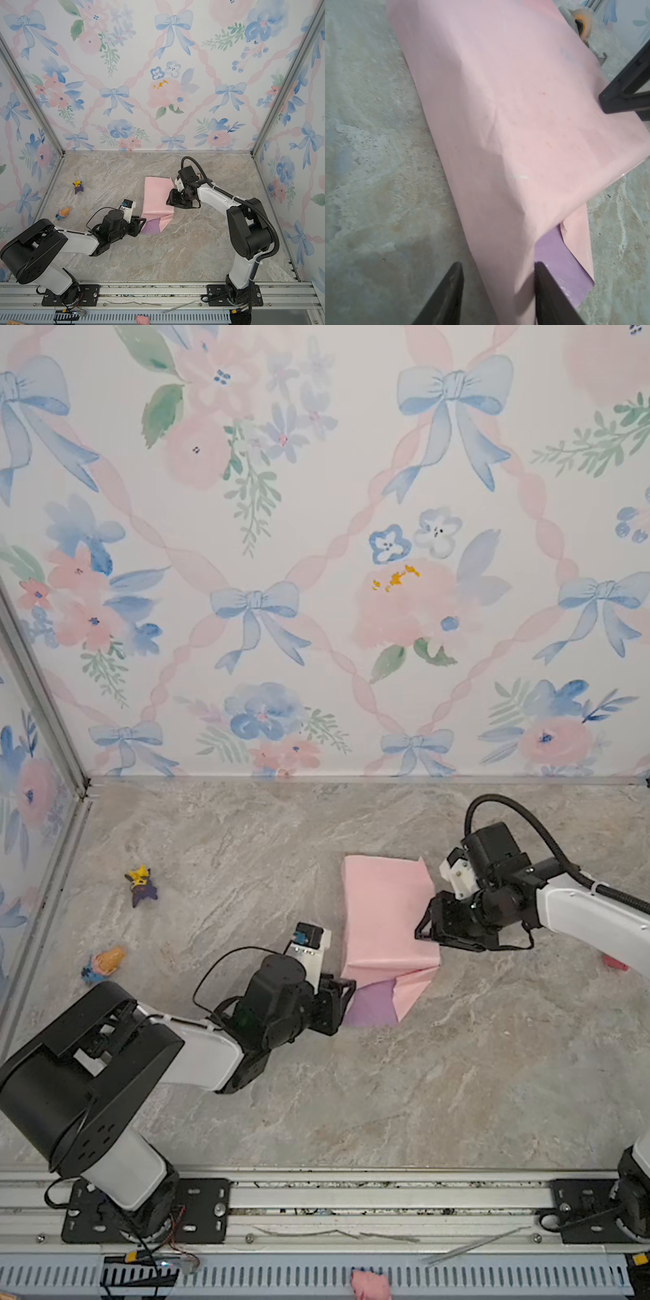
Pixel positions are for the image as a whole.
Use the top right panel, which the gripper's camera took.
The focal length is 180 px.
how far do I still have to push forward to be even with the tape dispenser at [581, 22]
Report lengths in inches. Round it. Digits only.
12

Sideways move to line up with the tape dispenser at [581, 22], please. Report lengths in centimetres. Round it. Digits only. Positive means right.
+14

